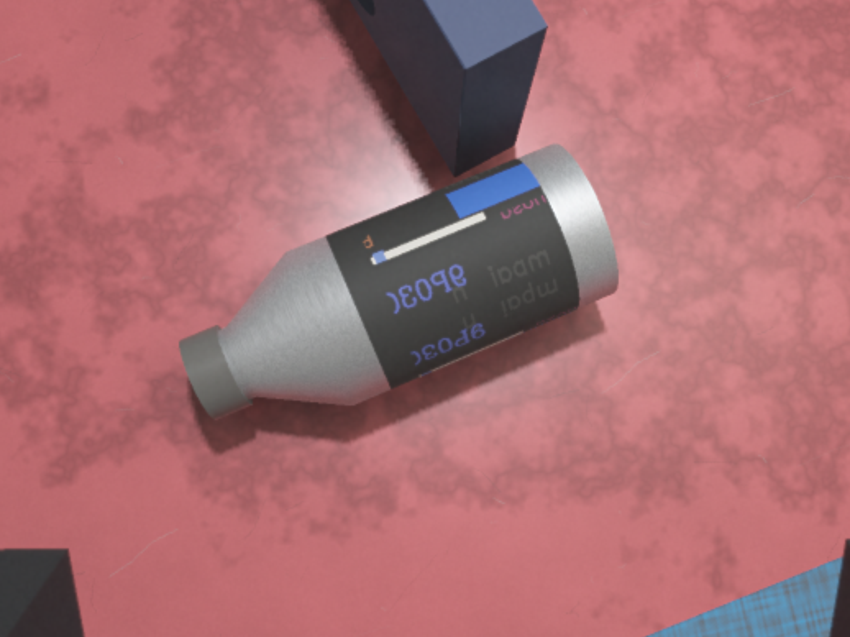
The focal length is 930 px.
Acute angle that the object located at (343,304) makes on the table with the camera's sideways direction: 23 deg
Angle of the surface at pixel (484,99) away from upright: 0 deg
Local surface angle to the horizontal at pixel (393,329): 29 deg
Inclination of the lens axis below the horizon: 81 deg
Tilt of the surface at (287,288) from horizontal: 38 deg
